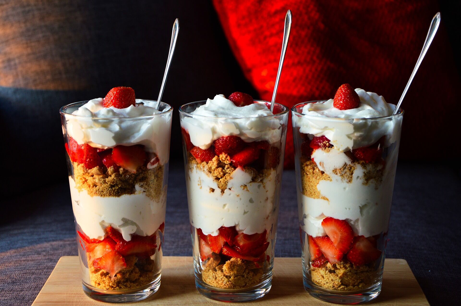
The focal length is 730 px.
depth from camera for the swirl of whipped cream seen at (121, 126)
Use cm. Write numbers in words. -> Fifty-three centimetres.
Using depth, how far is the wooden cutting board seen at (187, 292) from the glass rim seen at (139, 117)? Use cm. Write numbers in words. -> Fifteen centimetres.
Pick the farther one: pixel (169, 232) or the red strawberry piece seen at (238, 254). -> Pixel (169, 232).
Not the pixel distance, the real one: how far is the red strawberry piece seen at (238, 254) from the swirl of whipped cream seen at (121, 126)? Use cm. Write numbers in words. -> Thirteen centimetres.
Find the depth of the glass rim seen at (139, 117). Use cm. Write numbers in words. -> Fifty-three centimetres.
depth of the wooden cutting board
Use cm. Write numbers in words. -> Fifty-nine centimetres.
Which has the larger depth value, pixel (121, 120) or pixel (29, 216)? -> Pixel (29, 216).
